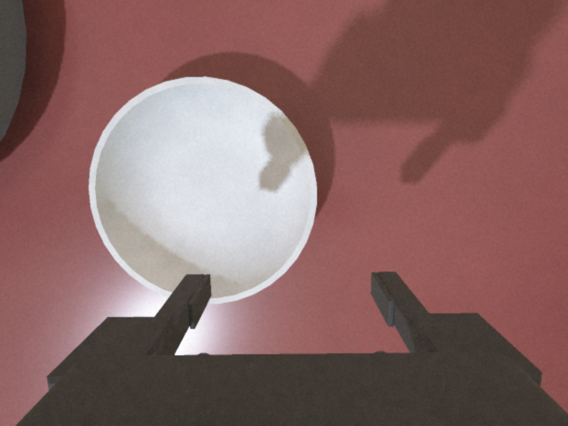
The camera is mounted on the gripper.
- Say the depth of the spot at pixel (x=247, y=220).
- The photo places the spot at pixel (x=247, y=220) at a depth of 8.2 in.
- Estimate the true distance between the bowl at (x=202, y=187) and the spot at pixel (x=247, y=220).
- The actual distance between the bowl at (x=202, y=187) and the spot at pixel (x=247, y=220) is close to 1.2 in.
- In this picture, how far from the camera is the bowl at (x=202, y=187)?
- The z-distance from the camera to the bowl at (x=202, y=187) is 8.1 in.
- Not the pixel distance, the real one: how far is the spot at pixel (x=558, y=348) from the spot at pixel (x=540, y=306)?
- Going straight from the spot at pixel (x=558, y=348) to the spot at pixel (x=540, y=306) covers 1.1 in.
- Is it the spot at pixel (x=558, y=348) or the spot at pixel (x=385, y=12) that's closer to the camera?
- Between the spot at pixel (x=558, y=348) and the spot at pixel (x=385, y=12), the lens is nearest to the spot at pixel (x=385, y=12).
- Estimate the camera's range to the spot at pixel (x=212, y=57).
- The camera's distance to the spot at pixel (x=212, y=57) comes out to 7.8 in.
